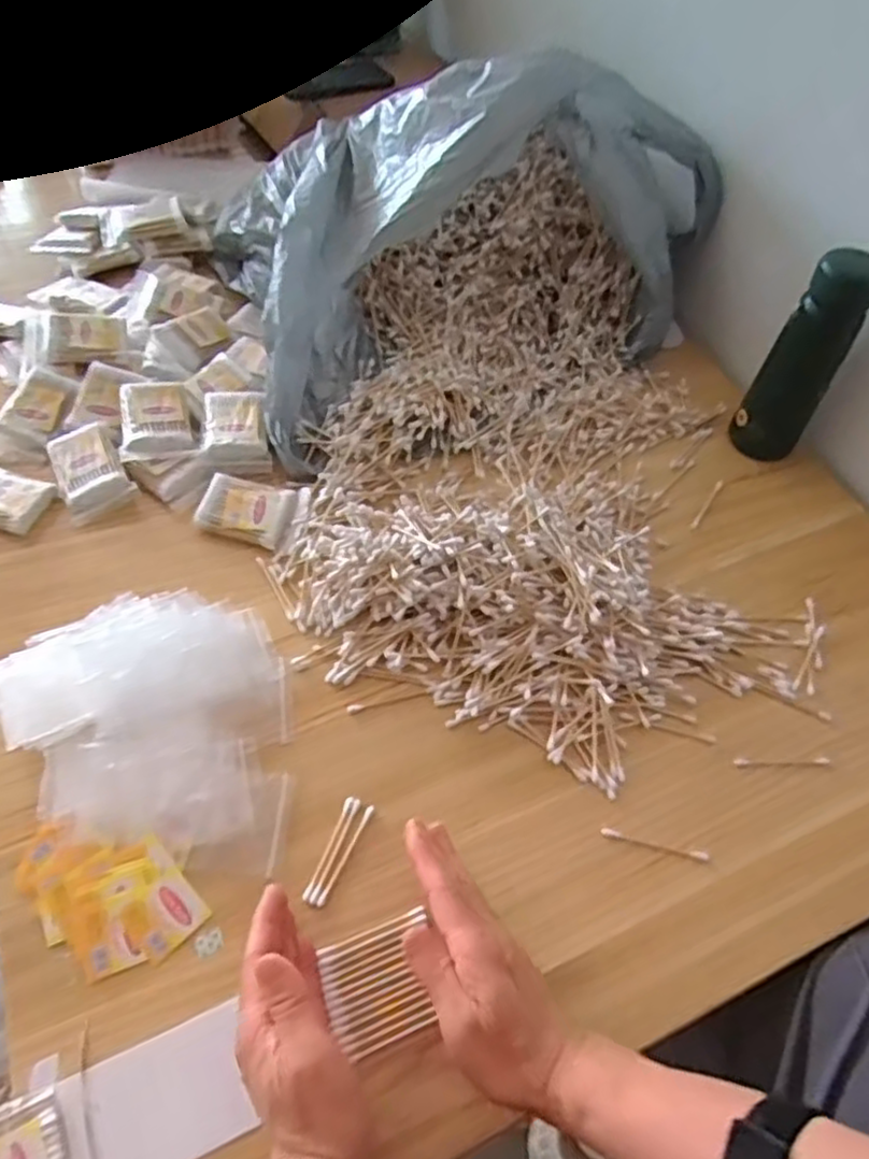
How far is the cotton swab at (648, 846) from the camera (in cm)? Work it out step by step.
Edges: (600, 833), (710, 859)
Physical size ≈ 7.5 cm
Apparent size = √((710 - 600)² + (859 - 833)²) = 113 px
Focal length ≈ 750 px
Distance = focal length × physical size / apparent size = 750 × 7.5 / 113 = 49.8 cm
